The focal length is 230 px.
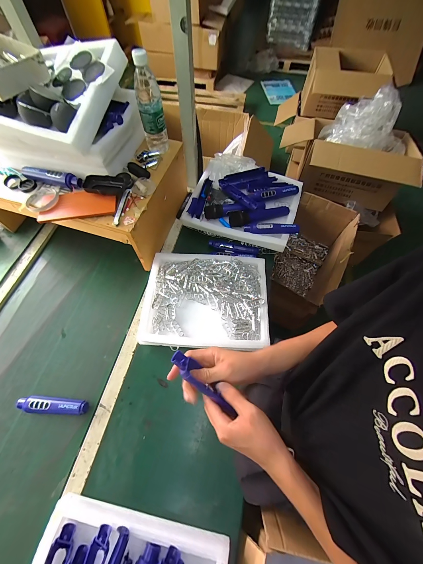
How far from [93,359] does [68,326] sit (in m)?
0.134

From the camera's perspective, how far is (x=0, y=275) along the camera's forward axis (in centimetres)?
74.1

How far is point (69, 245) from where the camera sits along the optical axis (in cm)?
81.2

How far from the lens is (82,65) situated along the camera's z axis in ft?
1.865

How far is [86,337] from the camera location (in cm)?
65.5

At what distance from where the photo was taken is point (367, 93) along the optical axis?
1.772 metres

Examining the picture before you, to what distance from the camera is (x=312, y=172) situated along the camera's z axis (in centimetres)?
129.1

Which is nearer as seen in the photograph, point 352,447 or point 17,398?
point 352,447

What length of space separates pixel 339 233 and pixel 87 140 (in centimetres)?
113.4

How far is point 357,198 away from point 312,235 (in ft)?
1.311

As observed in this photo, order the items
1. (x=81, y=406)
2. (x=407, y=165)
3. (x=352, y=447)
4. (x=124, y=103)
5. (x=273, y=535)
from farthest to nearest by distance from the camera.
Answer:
(x=407, y=165) → (x=124, y=103) → (x=81, y=406) → (x=273, y=535) → (x=352, y=447)

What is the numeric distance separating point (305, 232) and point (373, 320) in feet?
3.516

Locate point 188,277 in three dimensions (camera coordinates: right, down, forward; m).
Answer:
(-0.070, -0.015, 0.682)

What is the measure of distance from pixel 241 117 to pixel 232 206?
76.9 centimetres

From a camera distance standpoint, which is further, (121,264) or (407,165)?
(407,165)

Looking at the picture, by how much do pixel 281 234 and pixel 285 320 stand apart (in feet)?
1.929

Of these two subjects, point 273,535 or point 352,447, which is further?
point 273,535

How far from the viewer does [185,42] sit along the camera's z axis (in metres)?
0.567

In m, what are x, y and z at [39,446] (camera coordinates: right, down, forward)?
(-0.407, 0.389, 0.537)

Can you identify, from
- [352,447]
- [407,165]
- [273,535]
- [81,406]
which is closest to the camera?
[352,447]

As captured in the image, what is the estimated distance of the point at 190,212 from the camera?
740 millimetres

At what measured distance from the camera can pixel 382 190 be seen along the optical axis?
4.131 ft

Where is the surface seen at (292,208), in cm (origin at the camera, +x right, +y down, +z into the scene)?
(26.6, -24.0, 74.4)
